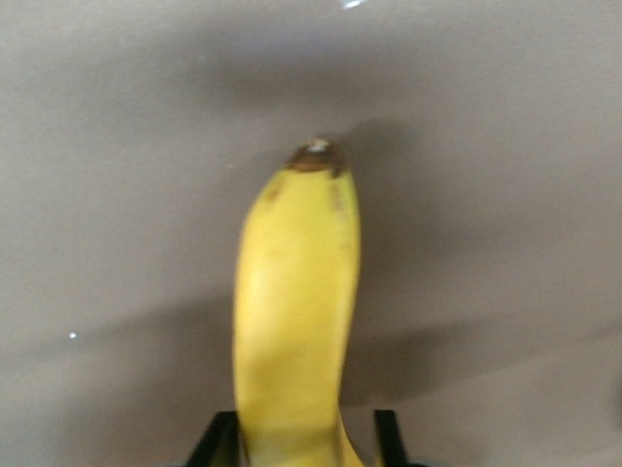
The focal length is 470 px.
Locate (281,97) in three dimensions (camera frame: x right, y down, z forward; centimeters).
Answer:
(-0.8, -3.9, 13.9)

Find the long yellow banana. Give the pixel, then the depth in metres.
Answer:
[296, 326], 0.124 metres

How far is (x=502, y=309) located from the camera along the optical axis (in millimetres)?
170

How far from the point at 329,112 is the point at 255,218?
0.04 meters

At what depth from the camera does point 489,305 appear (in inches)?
6.64

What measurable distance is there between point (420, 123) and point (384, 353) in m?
0.09

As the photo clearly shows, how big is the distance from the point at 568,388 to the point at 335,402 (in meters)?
0.11

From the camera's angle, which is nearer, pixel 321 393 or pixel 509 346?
pixel 321 393

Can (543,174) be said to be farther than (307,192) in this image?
Yes

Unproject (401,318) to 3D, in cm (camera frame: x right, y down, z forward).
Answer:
(3.4, 3.2, 17.2)

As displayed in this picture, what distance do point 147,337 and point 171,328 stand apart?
0.034ft

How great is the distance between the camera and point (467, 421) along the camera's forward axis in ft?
0.63

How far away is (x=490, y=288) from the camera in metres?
0.17

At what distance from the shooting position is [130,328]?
174mm

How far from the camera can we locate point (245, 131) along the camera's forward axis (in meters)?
0.14

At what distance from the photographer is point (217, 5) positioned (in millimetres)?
129

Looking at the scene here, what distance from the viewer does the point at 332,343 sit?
127 millimetres

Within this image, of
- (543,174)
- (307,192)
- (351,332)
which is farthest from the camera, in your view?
(351,332)
